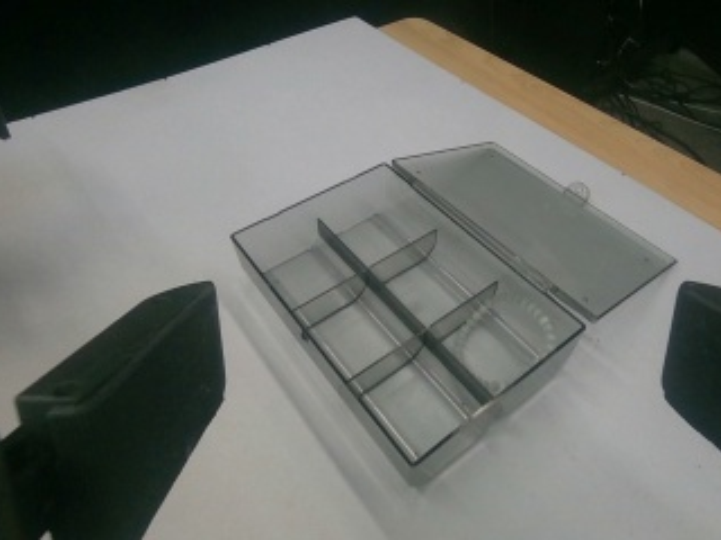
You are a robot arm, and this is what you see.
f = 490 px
Input: How far do you reckon point (x=321, y=241) is from the box seen at (x=408, y=327), in metres? Roughly is fine.
Output: 0.10 meters
Input: For this image, determine the depth of point (x=88, y=86). Measure in metres. Roughly is fine.
Output: 0.58 meters
Input: Estimate the camera's range to the box seen at (x=408, y=327). Measure in metres. Roughly is fine.
Output: 0.31 meters
Input: Would point (x=607, y=379) be farther from the viewpoint than point (x=352, y=282)? Reply YES or NO.
Output: NO
Input: I'd like to know which is nearer the camera: point (x=638, y=77) or point (x=442, y=300).
Output: Point (x=442, y=300)
Input: Point (x=88, y=86) and point (x=442, y=300): distance, in metres? Roughly is fine.
Output: 0.50 meters
